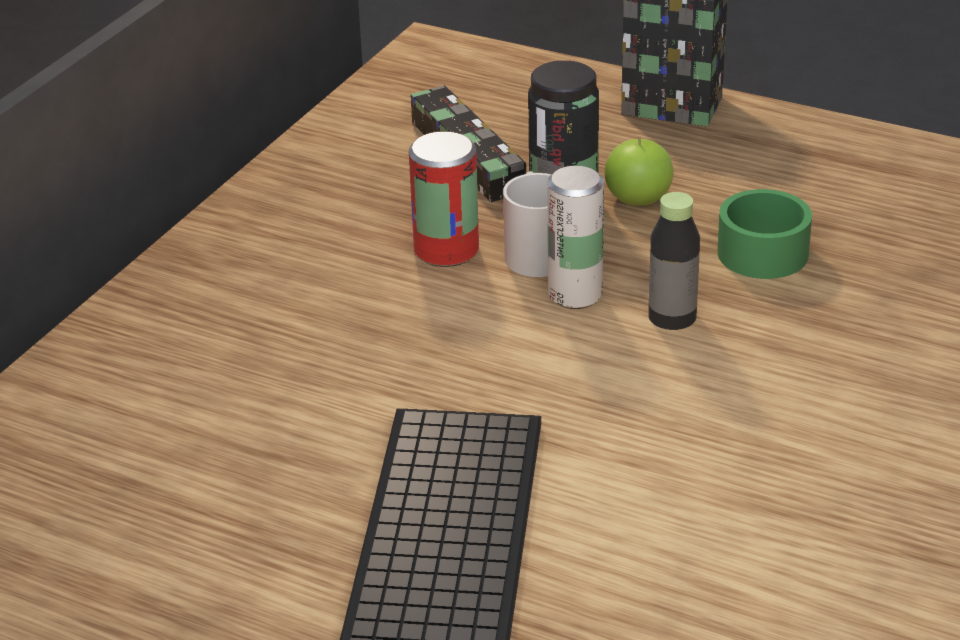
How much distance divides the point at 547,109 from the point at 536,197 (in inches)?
3.48

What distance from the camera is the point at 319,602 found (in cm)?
155.8

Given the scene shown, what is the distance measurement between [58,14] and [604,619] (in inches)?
106.93

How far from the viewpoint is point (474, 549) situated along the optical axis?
1580mm

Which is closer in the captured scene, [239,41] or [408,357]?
[408,357]

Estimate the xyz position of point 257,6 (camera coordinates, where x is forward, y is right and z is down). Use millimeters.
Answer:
(2229, -254, -359)

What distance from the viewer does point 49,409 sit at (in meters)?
1.775

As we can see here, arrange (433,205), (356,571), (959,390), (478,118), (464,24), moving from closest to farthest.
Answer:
(356,571), (959,390), (433,205), (478,118), (464,24)

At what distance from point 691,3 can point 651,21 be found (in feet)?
0.168

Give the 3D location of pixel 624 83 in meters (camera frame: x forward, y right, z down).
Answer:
(2.170, 0.161, -0.263)

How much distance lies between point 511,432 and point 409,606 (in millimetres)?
229

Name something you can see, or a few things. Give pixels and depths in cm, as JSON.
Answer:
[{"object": "bottle", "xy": [674, 264], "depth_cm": 180.9}, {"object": "box", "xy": [464, 121], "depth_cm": 211.5}]

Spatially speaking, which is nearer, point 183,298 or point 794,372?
point 794,372

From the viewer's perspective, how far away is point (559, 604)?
1.549 meters

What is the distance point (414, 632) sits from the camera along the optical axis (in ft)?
4.933

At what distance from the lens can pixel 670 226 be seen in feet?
5.891

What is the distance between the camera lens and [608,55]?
3.727m

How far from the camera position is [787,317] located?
1.864 metres
